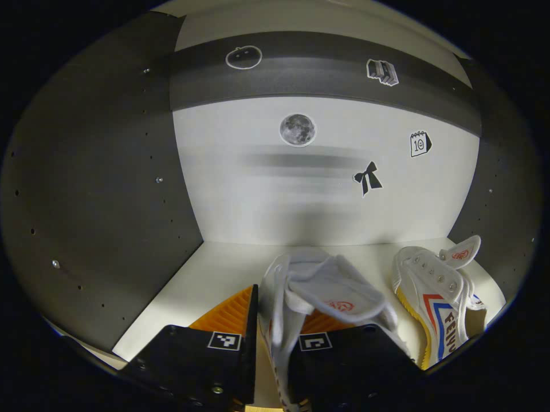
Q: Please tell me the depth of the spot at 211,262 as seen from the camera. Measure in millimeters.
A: ~244 mm.
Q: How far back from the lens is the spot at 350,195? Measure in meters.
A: ~0.239 m.
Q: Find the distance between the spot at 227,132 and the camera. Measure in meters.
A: ~0.200 m.
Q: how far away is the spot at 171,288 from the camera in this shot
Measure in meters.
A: ~0.182 m.
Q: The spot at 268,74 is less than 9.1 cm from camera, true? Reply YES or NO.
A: NO.
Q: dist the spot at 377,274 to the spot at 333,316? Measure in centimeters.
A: ~15.8 cm.
